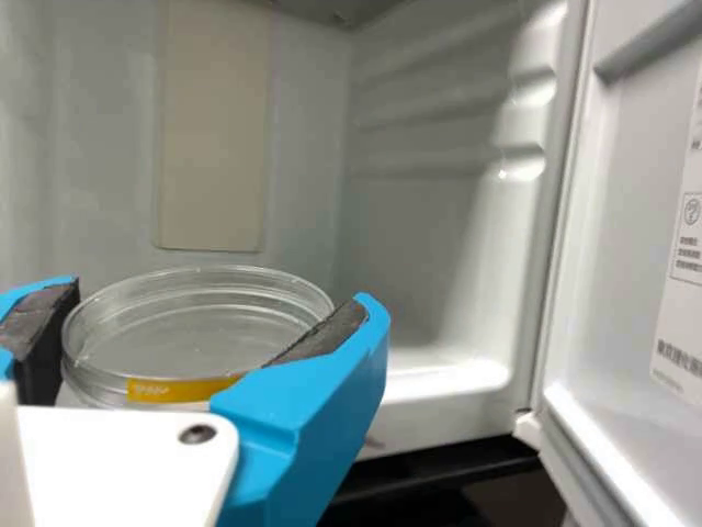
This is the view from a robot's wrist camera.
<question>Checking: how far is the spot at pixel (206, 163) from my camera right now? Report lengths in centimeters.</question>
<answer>46 cm.</answer>
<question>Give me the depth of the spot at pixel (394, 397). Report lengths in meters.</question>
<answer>Roughly 0.27 m.</answer>
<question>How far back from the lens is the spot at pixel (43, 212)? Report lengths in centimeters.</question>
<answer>40 cm.</answer>
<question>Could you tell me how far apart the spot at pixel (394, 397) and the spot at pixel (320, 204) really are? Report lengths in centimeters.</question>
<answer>Looks like 29 cm.</answer>
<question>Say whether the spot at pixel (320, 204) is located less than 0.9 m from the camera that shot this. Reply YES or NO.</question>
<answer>YES</answer>
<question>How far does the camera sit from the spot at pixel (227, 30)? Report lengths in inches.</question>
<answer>Roughly 18 in from the viewpoint.</answer>
